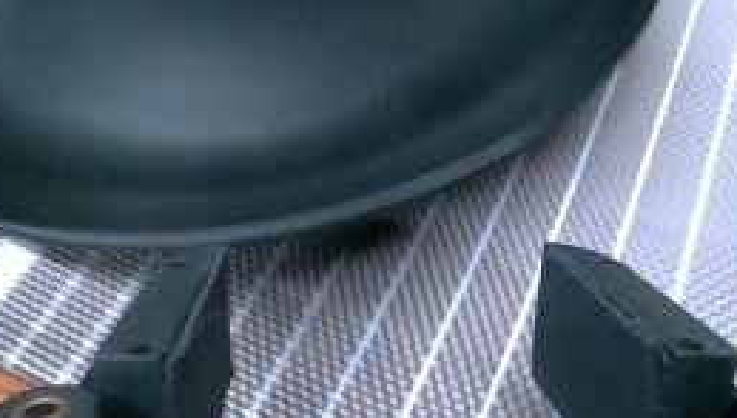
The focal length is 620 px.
The depth of the point at (263,413) is 11.8cm.
From where the picture was taken, the point at (98,1) is about 18.9cm away.
Measured in 3D, the distance from the point at (72,18) to the point at (263,413) is 13.7cm.
The depth of the point at (379,21) is 17.7cm.
The point at (86,354) sits 12.6cm from the camera.
The point at (379,21) and the point at (263,345) sit about 9.9cm from each other.
As the crow flies, the point at (98,1) to the point at (433,234) is 12.9cm.
